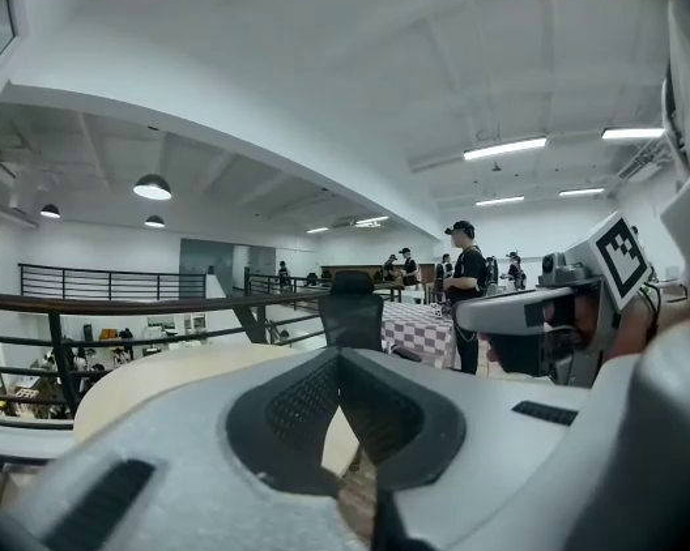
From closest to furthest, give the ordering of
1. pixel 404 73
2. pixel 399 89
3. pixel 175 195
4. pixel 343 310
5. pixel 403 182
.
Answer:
pixel 343 310 → pixel 404 73 → pixel 399 89 → pixel 403 182 → pixel 175 195

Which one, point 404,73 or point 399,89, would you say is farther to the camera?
point 399,89

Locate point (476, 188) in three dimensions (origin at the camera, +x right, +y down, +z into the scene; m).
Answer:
(3.798, -2.395, 4.741)

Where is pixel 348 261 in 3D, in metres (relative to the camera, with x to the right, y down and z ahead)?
(0.115, -0.471, 6.787)

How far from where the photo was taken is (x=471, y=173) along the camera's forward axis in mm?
3998

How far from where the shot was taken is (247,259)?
7.02m

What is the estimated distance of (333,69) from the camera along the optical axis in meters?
1.72

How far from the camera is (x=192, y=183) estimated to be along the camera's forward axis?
14.518 ft

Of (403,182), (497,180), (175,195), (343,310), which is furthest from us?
(175,195)

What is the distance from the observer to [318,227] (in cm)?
667.6

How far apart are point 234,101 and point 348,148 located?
148.5 centimetres

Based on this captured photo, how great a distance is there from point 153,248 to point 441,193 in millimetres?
8946

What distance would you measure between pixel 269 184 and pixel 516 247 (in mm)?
7545

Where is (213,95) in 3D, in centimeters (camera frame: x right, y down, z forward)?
(-96.5, -129.5, 92.0)

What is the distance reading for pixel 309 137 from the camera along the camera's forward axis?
5.515 ft

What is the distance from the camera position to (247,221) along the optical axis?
6.66 metres

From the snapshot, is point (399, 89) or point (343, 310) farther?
point (399, 89)

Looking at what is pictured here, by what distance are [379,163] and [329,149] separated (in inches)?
48.23

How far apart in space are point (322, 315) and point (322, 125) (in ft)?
6.58

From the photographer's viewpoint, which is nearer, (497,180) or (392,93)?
(392,93)

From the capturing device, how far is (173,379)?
600mm

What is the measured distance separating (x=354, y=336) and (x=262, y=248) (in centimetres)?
652.3

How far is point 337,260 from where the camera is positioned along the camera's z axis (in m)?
6.91
